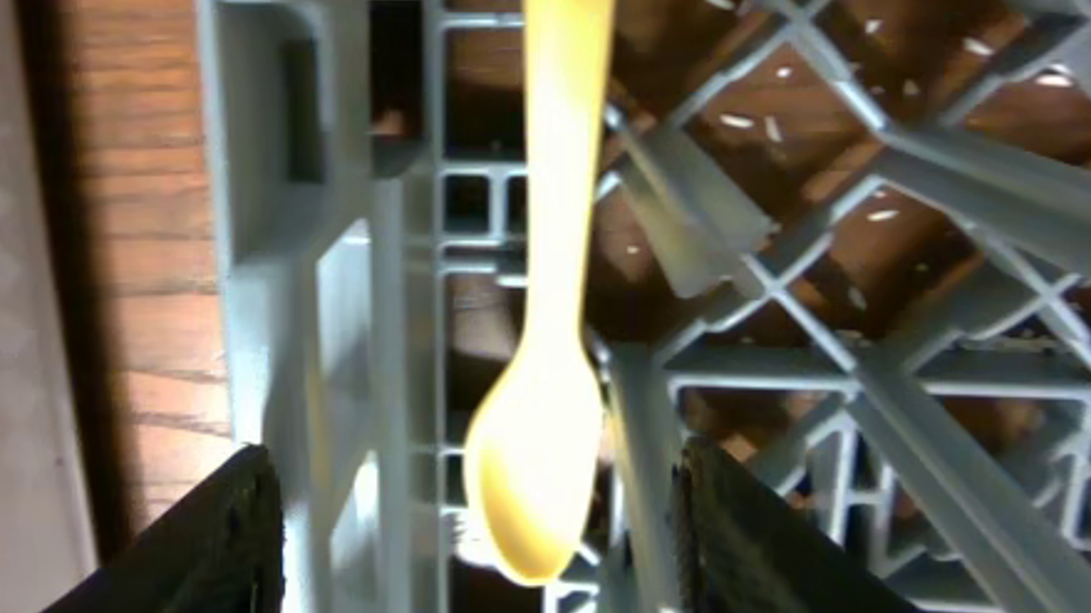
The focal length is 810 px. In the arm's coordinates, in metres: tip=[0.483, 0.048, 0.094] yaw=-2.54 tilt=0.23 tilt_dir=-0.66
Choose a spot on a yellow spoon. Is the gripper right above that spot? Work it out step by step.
Yellow spoon: pixel (531, 447)
Where the gripper would land: (492, 282)
Error right in the image ≈ 0.010 m
Error up in the image ≈ -0.028 m
Image right, in the arm's axes = (cos(yaw), sin(yaw)) = (cos(-2.54), sin(-2.54)) = (-0.824, -0.566)
Image up, in the arm's axes = (-sin(yaw), cos(yaw)) = (0.566, -0.824)
Move = error right * image right + error up * image up = 0.010 * (-0.824, -0.566) + (-0.028) * (0.566, -0.824) = (-0.024, 0.017) m
New position = tip + move = (0.483, 0.048) + (-0.024, 0.017) = (0.459, 0.065) m
Distance to move = sqrt((-0.024)^2 + 0.017^2) = 0.029 m
Lined up (within 0.02 m)? 0.029 >= 0.02, so no
